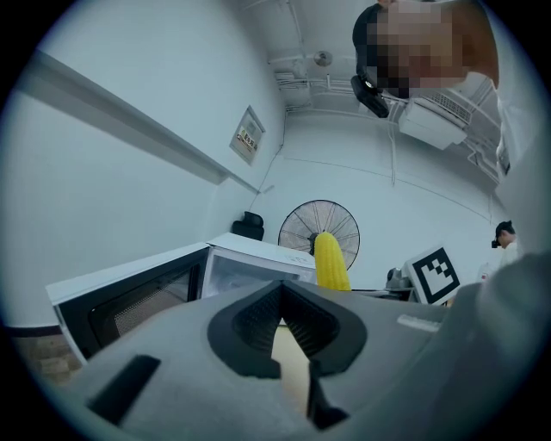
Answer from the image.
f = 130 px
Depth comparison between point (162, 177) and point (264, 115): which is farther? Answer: point (264, 115)
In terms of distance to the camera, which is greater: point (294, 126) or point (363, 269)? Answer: point (294, 126)
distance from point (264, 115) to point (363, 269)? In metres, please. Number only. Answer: 2.31
